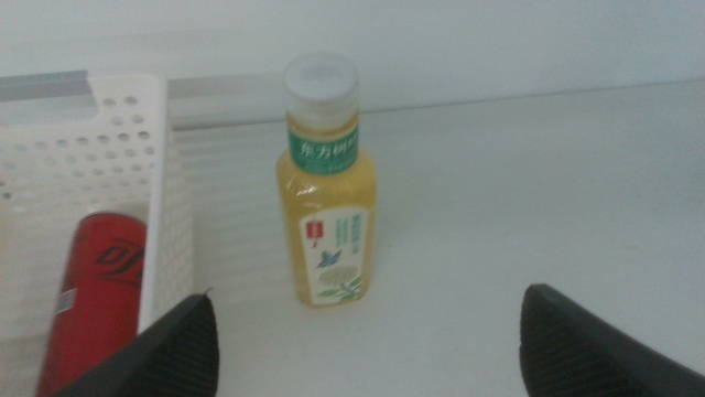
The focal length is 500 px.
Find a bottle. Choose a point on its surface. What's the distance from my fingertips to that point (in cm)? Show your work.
Where the fingertips would meet: pixel (373, 320), depth ~ 11.9 cm
Bottle: pixel (326, 180), depth ~ 28.9 cm
Forward = object depth - fingertip depth = 28.9 - 11.9 = 17.0 cm
Right of the fingertips ~ -2.2 cm
Down from the fingertips ~ -4.1 cm
Total distance = sqrt(forward**2 + right**2 + down**2) = sqrt(17.0**2 + (-2.2)**2 + (-4.1)**2) = 17.6 cm
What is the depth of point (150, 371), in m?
0.084
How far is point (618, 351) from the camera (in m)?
0.084
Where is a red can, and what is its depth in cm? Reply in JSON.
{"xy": [94, 326], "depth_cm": 30.4}
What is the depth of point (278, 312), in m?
0.398
